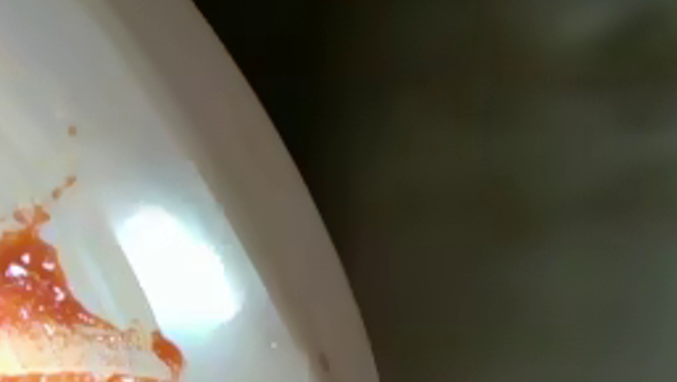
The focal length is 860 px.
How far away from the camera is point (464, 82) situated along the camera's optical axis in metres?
0.10

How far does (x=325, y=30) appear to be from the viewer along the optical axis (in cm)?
10.4

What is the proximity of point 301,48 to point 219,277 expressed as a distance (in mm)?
32

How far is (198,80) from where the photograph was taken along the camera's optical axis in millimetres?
81

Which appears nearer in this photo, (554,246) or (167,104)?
(167,104)

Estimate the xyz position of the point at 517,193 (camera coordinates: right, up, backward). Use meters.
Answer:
(0.022, 0.000, -0.105)

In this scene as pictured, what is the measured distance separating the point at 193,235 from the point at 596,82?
0.157ft

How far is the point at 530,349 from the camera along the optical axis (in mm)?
114

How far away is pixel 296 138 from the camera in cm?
11.2

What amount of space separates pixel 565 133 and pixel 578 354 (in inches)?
1.25

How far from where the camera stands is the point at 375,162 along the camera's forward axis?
10.9cm

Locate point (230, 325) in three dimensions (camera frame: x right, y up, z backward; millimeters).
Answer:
(-12, -15, -94)

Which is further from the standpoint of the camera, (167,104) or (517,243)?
(517,243)

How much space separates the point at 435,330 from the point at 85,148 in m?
0.05

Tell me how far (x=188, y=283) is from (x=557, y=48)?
4.9 centimetres

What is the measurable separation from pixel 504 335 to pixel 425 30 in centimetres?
4.3

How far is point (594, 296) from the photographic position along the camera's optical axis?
10.8cm

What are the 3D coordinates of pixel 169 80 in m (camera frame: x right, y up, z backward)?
(-0.015, 0.010, -0.079)

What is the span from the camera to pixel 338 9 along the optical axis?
102 mm

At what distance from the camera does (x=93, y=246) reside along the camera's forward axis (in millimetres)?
96

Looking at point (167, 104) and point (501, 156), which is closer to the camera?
point (167, 104)
